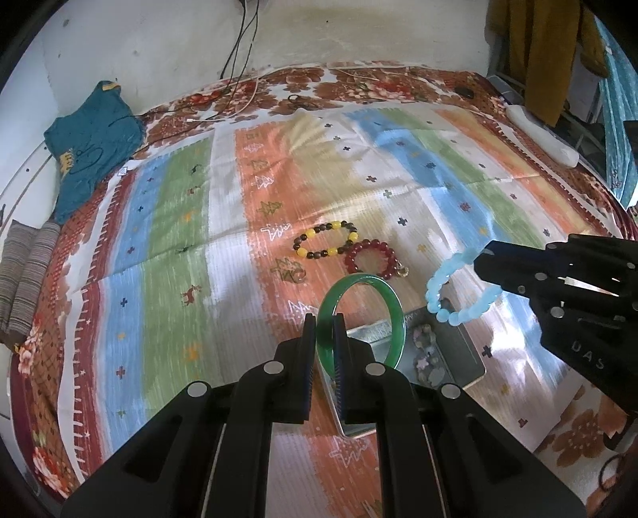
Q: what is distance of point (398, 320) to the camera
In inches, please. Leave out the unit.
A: 5.6
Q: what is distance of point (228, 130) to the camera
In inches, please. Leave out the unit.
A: 21.8
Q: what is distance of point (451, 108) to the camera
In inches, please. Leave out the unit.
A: 27.0
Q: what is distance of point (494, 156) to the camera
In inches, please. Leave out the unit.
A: 20.3
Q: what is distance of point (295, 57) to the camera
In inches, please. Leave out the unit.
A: 27.9
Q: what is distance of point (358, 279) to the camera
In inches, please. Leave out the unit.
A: 5.6
